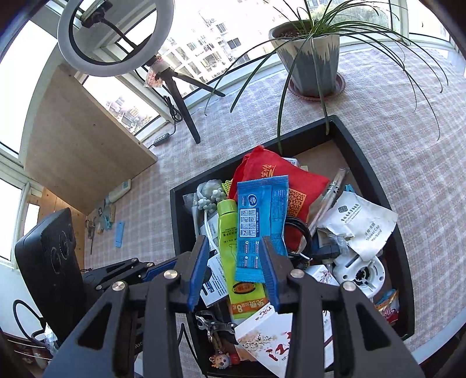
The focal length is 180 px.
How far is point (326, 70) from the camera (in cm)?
21.9
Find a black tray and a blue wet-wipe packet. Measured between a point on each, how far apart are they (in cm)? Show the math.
Black tray: pixel (361, 157), depth ≈ 18.5 cm
Blue wet-wipe packet: pixel (259, 221), depth ≈ 18.7 cm
Offset across the image ≈ 15.6 cm
Depth offset = 18.7 - 18.5 = 0.2 cm
Distance = sqrt(offset across the image^2 + depth offset^2) = sqrt(15.6^2 + 0.2^2) = 15.6 cm
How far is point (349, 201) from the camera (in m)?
0.190
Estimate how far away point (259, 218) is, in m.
0.188
